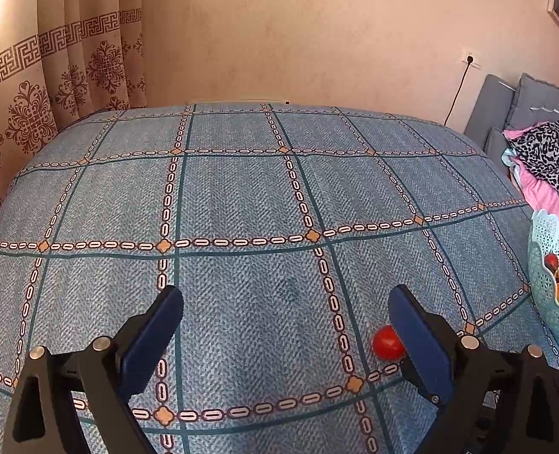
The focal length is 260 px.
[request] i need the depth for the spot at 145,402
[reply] roughly 4.8 inches
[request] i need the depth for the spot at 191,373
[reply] roughly 5.5 inches
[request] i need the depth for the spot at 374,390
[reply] roughly 5.8 inches
